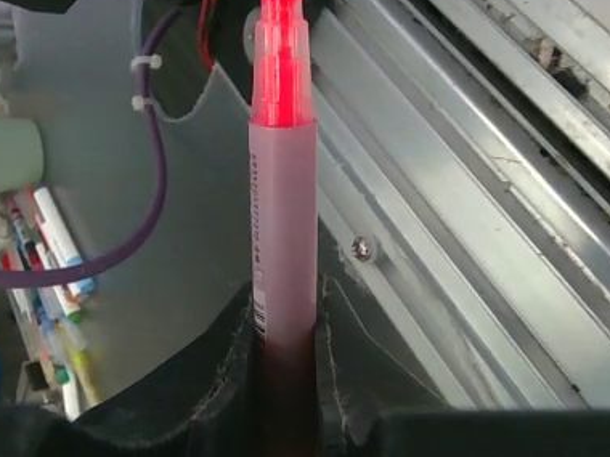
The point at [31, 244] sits 61.6cm from the camera.
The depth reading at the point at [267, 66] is 9.7cm.
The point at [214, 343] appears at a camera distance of 10.1cm.
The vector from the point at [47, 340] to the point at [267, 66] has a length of 55.8cm.
